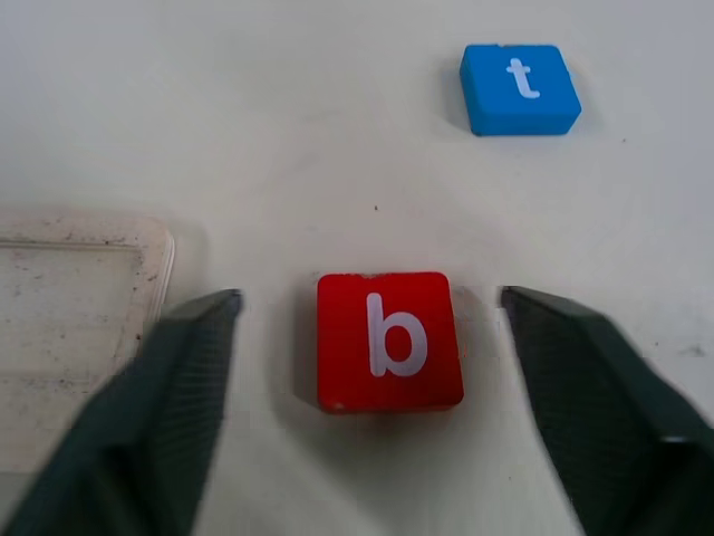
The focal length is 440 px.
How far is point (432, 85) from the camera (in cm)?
14.7
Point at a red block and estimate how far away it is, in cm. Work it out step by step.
Pixel: (387, 348)
Edges: (387, 273), (390, 411)
Size in pixels = sqrt((390 - 387)**2 + (411 - 273)**2) = 138 px
True size ~ 3.1 cm
Distance = focal length * true size / size in pixels = 440 * 3.1 / 138 = 9.9 cm
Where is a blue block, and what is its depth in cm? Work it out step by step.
Pixel: (519, 92)
Edges: (464, 90), (574, 89)
Size in pixels = sqrt((574 - 464)**2 + (90 - 89)**2) = 110 px
True size ~ 3.3 cm
Distance = focal length * true size / size in pixels = 440 * 3.3 / 110 = 13.2 cm
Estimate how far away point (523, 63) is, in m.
0.138
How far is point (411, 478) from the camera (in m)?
0.097
